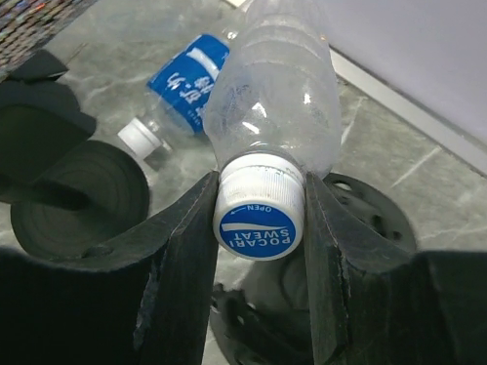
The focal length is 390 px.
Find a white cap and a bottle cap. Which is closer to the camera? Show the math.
White cap: pixel (261, 201), depth ≈ 11.8 cm
Bottle cap: pixel (137, 136), depth ≈ 30.5 cm
Comparison: 11.8 < 30.5
Closer: white cap
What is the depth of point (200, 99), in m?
0.31
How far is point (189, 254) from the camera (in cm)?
9.3
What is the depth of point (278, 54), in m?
0.16
